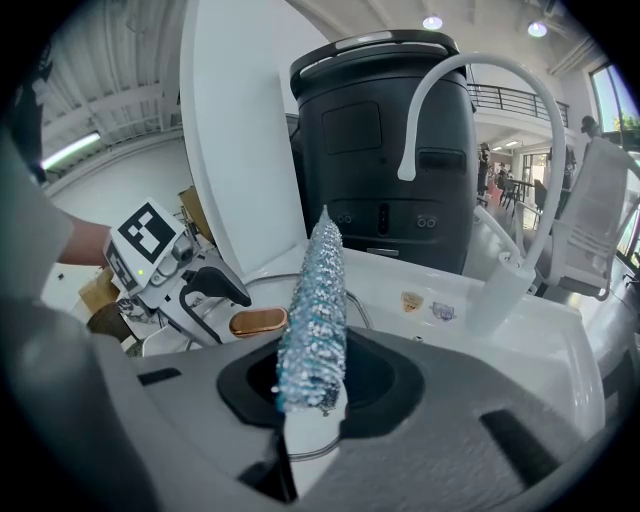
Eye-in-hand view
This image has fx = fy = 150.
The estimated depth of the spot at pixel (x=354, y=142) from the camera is 34.0 centimeters.
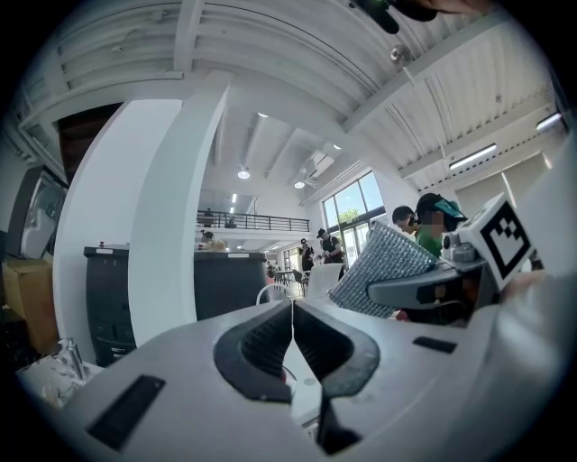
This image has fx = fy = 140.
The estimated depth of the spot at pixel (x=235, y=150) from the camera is 481.2 centimeters.
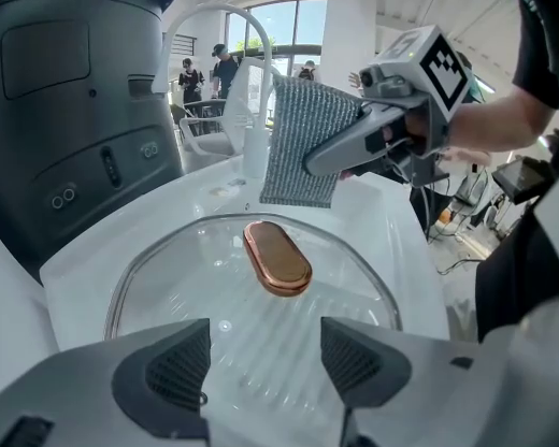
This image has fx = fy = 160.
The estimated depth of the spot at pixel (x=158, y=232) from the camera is 19.7 centimeters.
